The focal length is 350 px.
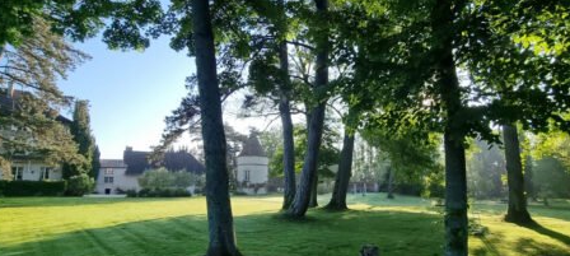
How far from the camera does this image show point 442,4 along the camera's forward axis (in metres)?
5.28

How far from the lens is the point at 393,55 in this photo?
551 cm

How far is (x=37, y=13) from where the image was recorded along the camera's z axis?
27.3 ft

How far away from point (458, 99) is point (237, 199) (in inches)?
1369

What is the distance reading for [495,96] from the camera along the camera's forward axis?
529cm

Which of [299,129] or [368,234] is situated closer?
[368,234]

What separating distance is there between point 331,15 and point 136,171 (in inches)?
2079

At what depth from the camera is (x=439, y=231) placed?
39.5 ft

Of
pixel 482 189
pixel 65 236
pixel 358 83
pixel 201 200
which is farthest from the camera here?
pixel 482 189

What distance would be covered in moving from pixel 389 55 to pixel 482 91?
1556 mm

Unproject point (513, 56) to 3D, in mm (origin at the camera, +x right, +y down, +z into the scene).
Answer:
(3412, -1062, 5039)

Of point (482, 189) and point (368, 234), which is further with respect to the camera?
point (482, 189)

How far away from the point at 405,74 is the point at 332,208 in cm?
1619

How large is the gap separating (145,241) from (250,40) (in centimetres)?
688

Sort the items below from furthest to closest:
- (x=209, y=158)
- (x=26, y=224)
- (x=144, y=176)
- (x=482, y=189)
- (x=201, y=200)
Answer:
(x=482, y=189), (x=144, y=176), (x=201, y=200), (x=26, y=224), (x=209, y=158)

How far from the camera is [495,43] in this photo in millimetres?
5107

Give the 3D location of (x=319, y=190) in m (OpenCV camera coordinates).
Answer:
(5.22, 9.13, 50.97)

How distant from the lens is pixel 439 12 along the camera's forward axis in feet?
17.0

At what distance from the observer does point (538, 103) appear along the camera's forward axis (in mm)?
4424

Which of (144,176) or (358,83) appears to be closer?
(358,83)

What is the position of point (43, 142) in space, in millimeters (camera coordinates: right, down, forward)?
(-14587, 852, 22036)

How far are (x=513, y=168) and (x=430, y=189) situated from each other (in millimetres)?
11950

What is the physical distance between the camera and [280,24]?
10.6 m
